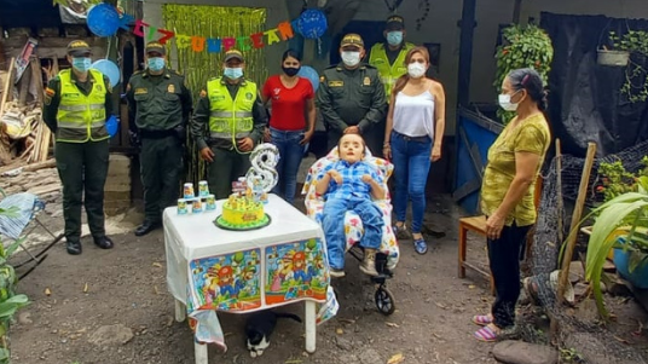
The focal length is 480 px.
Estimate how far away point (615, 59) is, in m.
5.734
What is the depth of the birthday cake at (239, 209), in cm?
334.4
